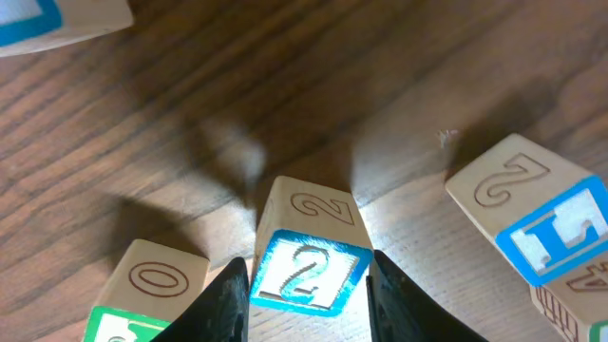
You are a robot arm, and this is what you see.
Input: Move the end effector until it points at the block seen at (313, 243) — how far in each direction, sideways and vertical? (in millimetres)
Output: Right: 4 mm, up: 17 mm.
